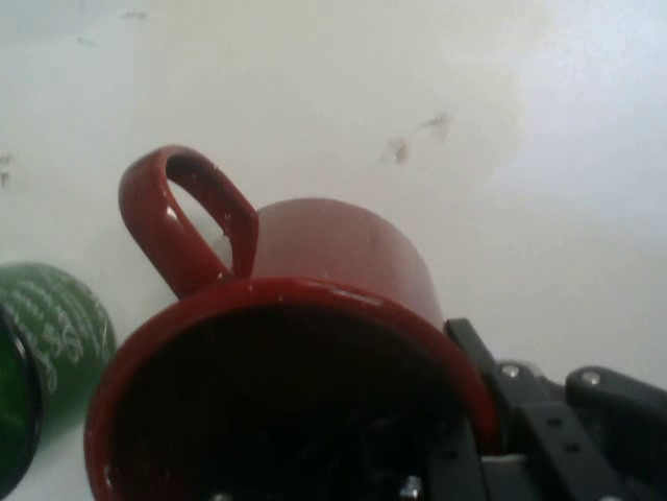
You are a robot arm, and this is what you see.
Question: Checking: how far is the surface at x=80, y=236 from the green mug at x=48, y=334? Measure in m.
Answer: 0.066

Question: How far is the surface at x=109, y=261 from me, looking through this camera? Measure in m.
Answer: 0.289

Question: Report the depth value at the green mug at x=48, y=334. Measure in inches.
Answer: 9.3

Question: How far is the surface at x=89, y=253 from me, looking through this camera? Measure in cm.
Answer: 28.9

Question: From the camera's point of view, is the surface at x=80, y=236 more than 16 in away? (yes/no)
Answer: no

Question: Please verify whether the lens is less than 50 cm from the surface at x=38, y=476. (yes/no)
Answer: yes

